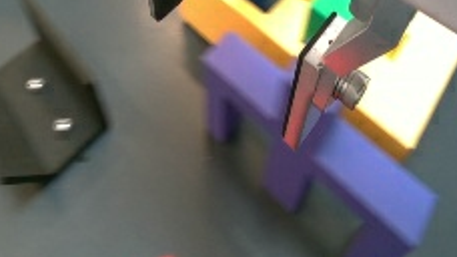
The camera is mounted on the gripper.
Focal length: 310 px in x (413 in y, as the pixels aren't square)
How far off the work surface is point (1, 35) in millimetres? Approx. 0 mm.
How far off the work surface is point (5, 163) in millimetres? Approx. 33 mm.
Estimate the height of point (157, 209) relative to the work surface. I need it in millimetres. Approx. 0 mm.
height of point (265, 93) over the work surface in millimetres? Approx. 67 mm.
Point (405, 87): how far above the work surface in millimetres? Approx. 54 mm.
